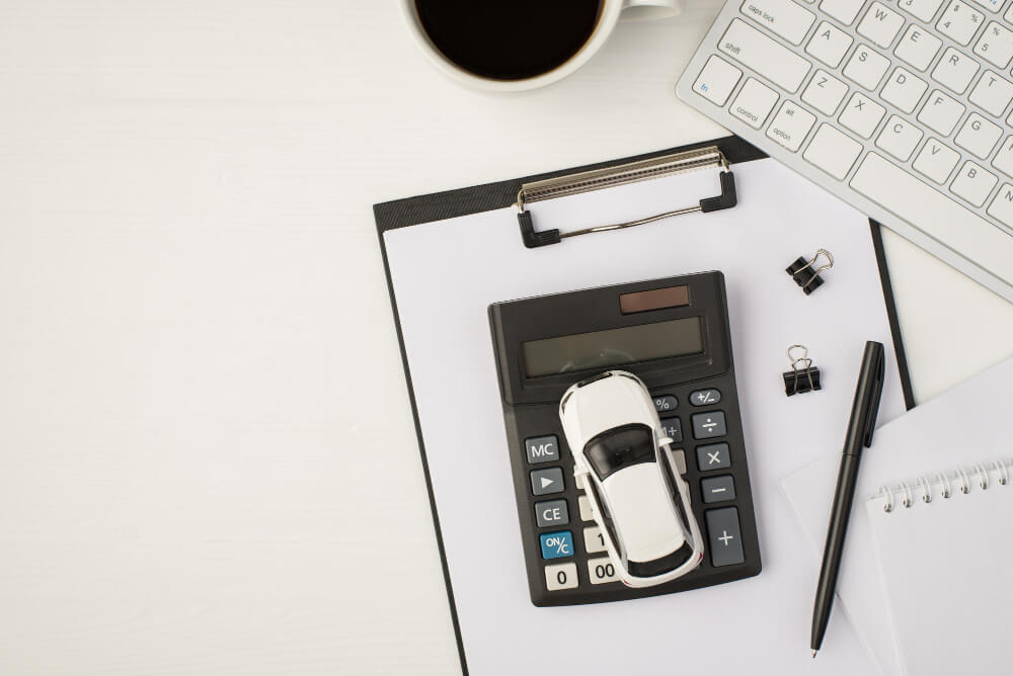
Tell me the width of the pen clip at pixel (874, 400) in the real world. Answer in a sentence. The span of the pen clip at pixel (874, 400) from edge to edge is 0.5cm.
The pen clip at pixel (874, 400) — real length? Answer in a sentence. Along its longest axis, the pen clip at pixel (874, 400) measures 4.4cm.
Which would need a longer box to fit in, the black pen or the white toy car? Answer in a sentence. Between the white toy car and the black pen, the bigger item is the black pen.
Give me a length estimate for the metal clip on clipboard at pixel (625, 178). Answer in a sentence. Along its longest axis, the metal clip on clipboard at pixel (625, 178) measures 10.0cm.
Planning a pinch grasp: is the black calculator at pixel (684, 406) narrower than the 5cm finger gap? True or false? False.
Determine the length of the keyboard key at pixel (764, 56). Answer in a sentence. The real-world length of the keyboard key at pixel (764, 56) comes to approximately 4.0cm.
